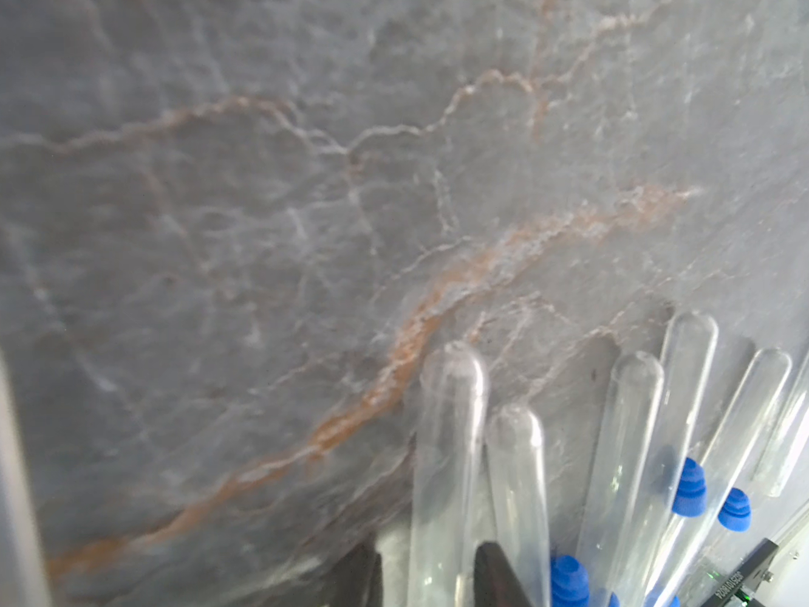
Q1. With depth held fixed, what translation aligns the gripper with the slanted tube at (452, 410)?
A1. 0.7 cm right / 3.5 cm up

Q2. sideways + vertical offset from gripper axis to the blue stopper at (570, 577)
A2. 5.0 cm right / 3.9 cm down

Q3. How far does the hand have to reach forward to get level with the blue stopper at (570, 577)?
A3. 2.5 cm

